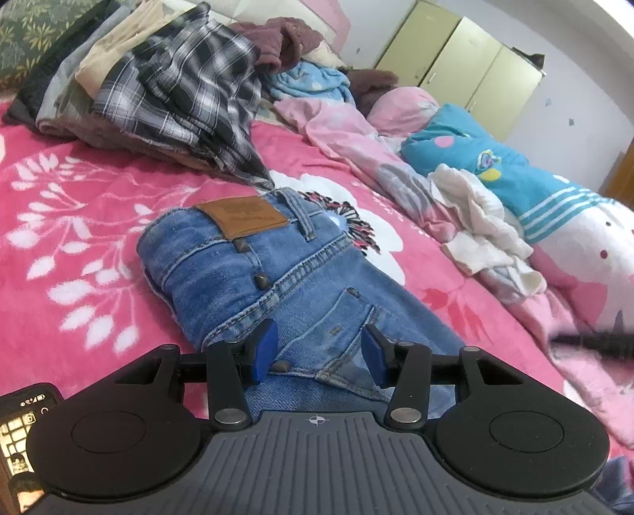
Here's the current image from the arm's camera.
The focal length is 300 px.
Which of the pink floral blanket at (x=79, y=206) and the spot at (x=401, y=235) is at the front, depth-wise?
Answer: The pink floral blanket at (x=79, y=206).
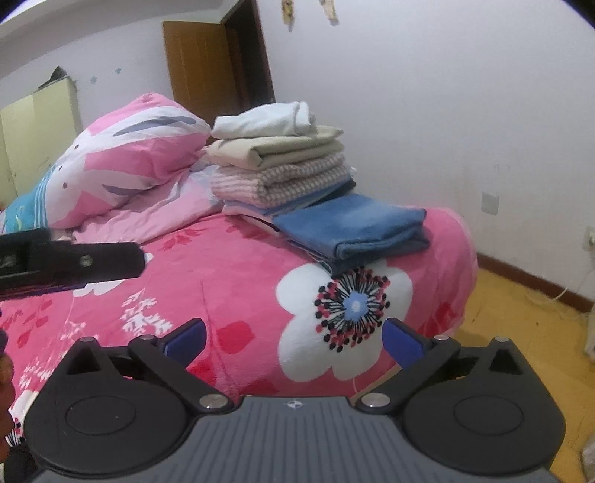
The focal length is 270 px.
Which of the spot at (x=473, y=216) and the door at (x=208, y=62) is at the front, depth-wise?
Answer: The spot at (x=473, y=216).
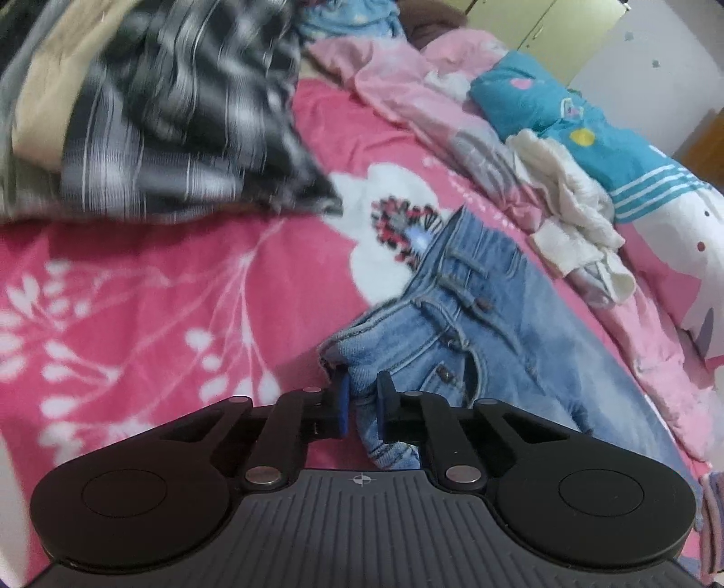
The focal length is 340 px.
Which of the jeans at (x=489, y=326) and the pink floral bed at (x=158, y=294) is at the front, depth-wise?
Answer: The pink floral bed.
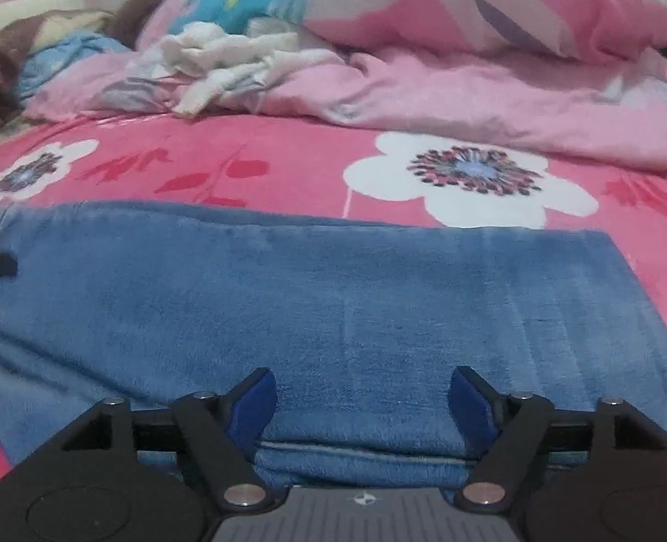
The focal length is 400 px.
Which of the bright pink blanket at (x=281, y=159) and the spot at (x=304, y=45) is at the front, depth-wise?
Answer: The bright pink blanket at (x=281, y=159).
